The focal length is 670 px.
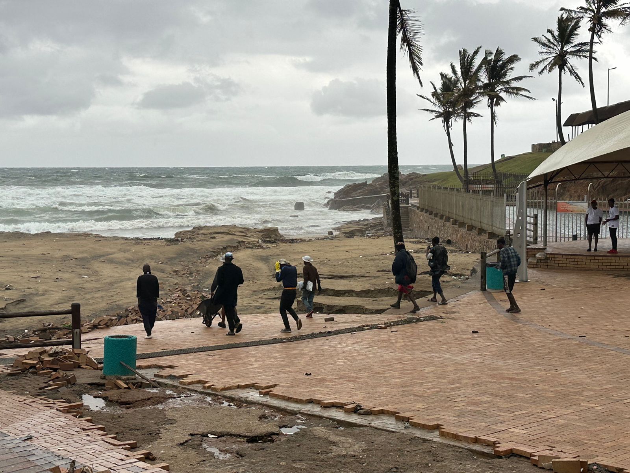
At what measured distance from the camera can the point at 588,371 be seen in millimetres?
8531

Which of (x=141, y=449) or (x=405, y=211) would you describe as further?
(x=405, y=211)

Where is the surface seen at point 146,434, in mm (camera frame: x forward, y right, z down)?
(6355, -1609, 1891)

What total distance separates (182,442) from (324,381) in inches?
102

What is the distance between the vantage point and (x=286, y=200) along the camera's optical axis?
77.4m

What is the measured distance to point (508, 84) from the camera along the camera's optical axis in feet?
177

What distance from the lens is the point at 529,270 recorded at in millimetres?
18766

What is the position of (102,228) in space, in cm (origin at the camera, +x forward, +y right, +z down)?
(4738, -1510, -58)

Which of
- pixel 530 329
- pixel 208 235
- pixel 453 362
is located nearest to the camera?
pixel 453 362

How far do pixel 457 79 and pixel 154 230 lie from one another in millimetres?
28295

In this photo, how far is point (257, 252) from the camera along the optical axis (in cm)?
2870

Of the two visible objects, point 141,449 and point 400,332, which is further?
point 400,332

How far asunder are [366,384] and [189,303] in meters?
10.6

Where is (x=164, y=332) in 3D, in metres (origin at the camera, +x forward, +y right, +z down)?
(13.65, -3.09, 1.98)

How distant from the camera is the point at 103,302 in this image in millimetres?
18375

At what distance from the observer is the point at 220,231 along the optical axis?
116 feet

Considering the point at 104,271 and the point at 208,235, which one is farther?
the point at 208,235

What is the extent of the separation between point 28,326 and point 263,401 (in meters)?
10.1

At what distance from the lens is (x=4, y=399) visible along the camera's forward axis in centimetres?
741

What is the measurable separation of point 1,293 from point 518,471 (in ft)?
56.9

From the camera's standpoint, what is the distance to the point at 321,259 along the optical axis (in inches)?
1005

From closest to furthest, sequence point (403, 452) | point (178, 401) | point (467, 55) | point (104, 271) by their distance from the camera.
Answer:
point (403, 452) → point (178, 401) → point (104, 271) → point (467, 55)

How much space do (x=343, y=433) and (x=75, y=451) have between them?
94.6 inches
